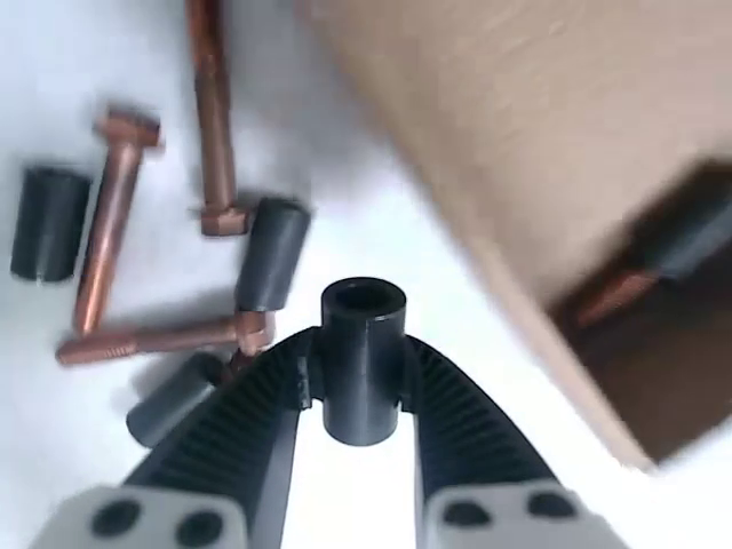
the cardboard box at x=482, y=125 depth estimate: 6 inches
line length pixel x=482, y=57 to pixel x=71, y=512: 6 inches
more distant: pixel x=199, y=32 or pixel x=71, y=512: Pixel x=199, y=32
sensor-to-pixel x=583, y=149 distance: 7 inches
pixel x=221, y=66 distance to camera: 6 inches
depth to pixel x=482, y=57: 6 inches
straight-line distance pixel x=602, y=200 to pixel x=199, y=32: 5 inches
